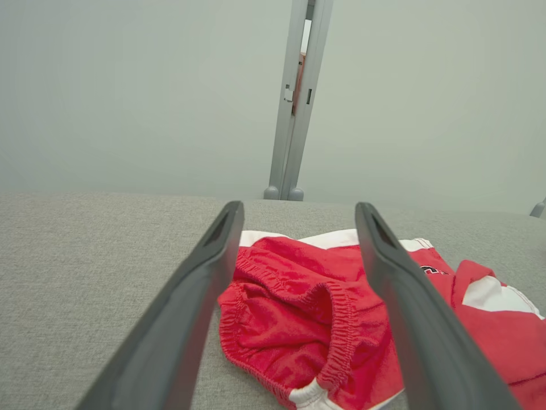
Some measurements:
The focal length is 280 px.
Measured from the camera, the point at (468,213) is 50 centimetres away.
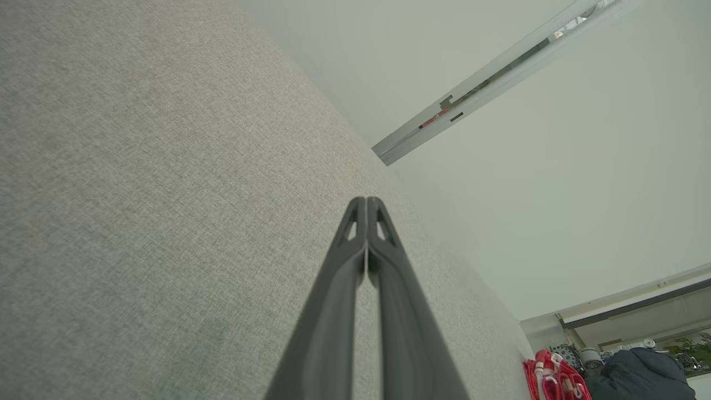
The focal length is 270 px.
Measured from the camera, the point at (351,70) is 68 centimetres away.
